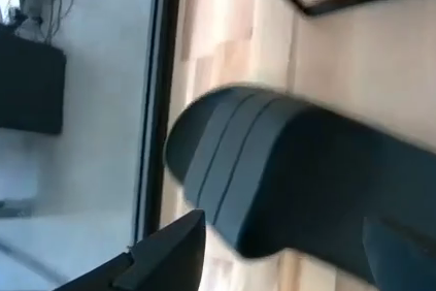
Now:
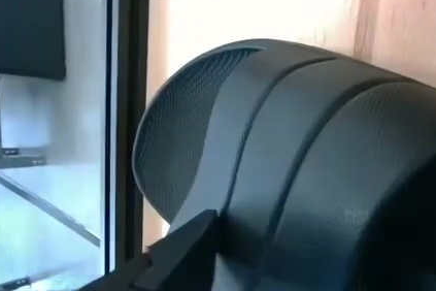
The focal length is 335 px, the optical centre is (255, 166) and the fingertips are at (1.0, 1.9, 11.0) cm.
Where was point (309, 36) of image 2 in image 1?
[262, 81]
